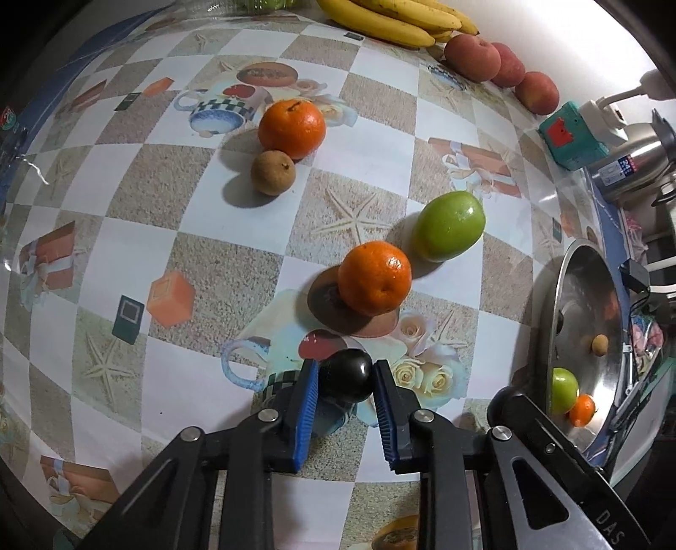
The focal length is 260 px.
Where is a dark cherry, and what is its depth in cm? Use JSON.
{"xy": [345, 383], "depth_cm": 11.6}
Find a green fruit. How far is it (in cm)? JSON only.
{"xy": [448, 230], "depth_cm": 13.0}
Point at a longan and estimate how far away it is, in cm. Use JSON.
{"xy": [272, 172], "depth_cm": 12.1}
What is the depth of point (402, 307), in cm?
15.1
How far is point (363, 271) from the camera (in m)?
0.116
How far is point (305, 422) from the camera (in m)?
0.082
